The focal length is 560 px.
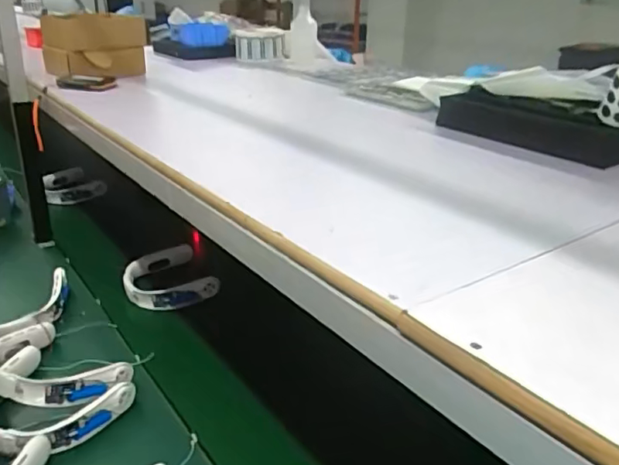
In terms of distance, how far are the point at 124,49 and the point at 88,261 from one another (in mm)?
555

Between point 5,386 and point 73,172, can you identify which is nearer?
point 5,386

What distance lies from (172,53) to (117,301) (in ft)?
2.95

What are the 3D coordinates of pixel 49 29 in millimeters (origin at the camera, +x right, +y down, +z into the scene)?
(-675, -526, 1374)

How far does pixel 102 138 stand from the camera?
943 millimetres

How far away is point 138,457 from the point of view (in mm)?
881

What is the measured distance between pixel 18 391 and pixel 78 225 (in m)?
0.87

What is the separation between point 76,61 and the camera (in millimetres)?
1352

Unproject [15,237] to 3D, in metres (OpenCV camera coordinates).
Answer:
(-0.848, 0.016, 1.552)

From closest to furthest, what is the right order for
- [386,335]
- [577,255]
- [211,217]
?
[386,335], [577,255], [211,217]

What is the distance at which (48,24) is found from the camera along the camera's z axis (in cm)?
137.7

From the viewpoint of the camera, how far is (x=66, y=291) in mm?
1221

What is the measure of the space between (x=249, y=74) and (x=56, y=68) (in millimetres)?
520

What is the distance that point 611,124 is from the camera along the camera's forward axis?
79.3cm

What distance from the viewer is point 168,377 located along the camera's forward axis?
3.414ft

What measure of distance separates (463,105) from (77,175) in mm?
1452

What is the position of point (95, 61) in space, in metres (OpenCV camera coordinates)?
(-0.532, -0.425, 1.328)

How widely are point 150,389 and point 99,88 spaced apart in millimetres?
691

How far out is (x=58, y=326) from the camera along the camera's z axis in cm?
113.3

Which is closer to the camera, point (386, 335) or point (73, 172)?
point (386, 335)

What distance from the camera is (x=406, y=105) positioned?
3.601ft

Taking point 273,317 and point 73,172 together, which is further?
point 73,172

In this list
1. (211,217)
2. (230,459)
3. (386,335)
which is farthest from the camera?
(230,459)
